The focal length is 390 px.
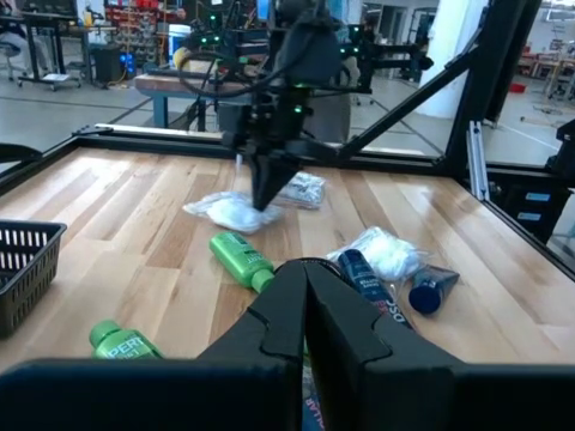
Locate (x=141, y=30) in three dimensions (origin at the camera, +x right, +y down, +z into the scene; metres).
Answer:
(-1.510, -1.917, 3.938)

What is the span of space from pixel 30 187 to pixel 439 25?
4181mm

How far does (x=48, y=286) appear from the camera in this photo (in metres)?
0.35

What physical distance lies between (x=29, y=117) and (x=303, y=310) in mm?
4323

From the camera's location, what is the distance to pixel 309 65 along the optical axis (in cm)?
40.9

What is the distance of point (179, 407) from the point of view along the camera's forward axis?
0.115 ft

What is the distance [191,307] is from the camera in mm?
353

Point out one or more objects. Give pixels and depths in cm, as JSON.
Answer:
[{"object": "packet", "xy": [231, 214], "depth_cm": 49.7}]

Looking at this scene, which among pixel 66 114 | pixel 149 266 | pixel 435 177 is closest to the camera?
pixel 149 266

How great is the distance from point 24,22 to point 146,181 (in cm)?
445.6

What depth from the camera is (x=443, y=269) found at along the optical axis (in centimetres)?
44.6

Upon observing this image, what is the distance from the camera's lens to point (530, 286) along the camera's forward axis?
1.471 ft

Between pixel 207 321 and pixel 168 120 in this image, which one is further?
pixel 168 120

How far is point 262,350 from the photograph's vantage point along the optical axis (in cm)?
6.0

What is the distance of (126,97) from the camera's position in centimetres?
409.7

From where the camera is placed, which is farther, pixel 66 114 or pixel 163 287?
pixel 66 114

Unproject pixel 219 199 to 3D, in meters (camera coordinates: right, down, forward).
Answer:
(-0.096, -0.023, 0.544)

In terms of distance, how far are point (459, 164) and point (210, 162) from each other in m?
0.47
